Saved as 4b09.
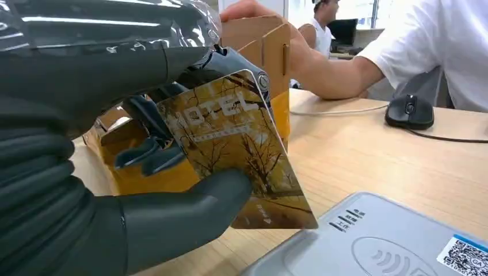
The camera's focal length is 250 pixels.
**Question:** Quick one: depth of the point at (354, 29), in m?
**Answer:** 2.37

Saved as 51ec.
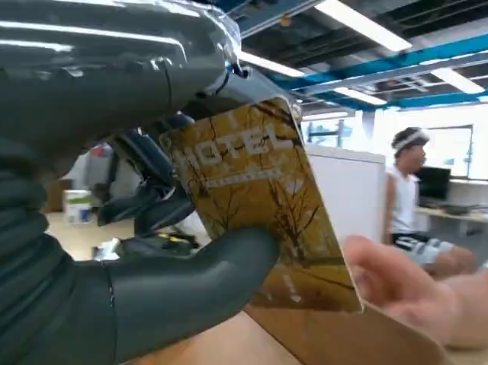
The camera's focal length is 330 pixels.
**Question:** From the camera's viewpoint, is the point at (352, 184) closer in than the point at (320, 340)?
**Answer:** No.

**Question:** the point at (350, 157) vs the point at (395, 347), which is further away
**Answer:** point at (350, 157)

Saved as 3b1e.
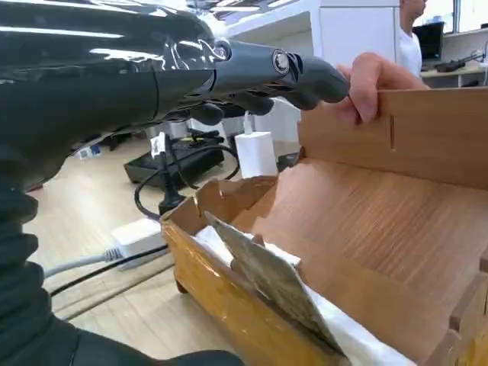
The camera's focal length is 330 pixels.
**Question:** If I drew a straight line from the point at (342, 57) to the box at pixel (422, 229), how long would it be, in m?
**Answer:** 0.33

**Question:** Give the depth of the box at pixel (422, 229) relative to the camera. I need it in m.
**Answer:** 0.19

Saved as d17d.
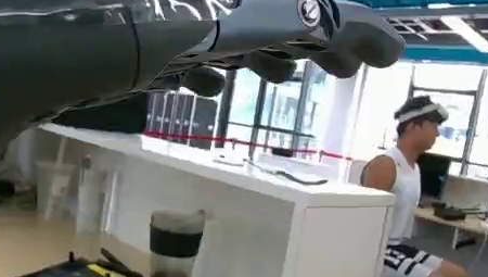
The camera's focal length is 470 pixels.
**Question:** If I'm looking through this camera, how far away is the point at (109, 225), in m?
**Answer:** 1.15

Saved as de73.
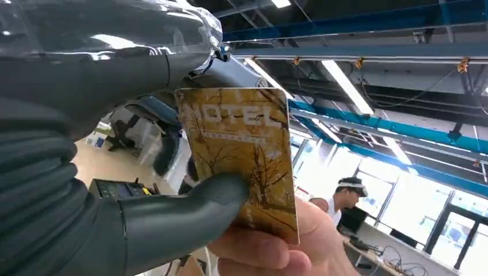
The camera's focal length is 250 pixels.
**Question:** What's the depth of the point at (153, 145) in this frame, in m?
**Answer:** 1.18

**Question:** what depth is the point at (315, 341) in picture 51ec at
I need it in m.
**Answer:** 0.21

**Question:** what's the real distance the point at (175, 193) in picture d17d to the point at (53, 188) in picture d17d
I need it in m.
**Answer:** 0.41

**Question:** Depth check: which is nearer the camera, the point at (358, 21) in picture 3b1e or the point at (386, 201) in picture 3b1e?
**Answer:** point at (386, 201) in picture 3b1e

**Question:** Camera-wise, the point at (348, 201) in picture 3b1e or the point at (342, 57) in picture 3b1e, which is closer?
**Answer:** point at (348, 201) in picture 3b1e

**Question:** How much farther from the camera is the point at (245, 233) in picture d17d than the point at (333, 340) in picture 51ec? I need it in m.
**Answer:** 0.62

